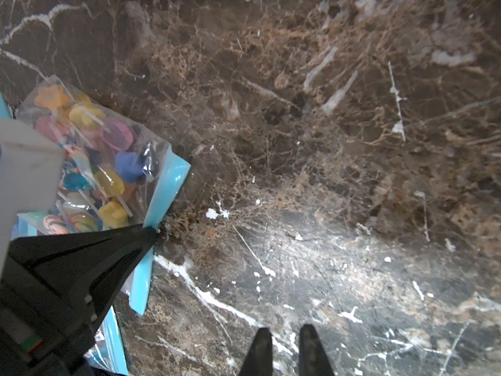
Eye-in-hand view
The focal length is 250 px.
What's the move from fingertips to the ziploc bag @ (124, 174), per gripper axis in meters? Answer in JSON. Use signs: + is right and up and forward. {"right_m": -0.129, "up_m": 0.017, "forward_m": 0.119}
